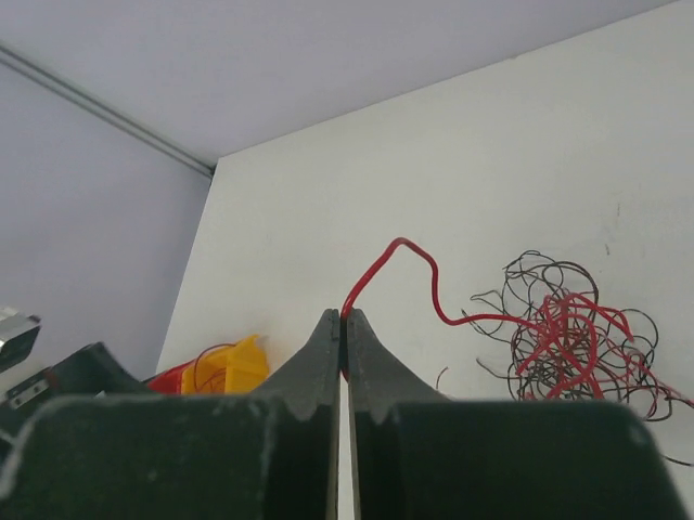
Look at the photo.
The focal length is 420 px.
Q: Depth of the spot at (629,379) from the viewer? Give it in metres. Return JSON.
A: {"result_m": 0.392}
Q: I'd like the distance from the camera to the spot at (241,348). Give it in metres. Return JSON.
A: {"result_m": 0.635}
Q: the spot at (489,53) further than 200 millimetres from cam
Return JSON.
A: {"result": true}
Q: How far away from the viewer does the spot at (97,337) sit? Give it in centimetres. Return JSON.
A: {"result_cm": 85.1}
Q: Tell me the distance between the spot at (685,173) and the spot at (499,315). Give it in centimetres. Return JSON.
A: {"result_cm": 23.9}
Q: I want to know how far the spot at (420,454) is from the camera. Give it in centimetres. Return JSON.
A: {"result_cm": 3.0}
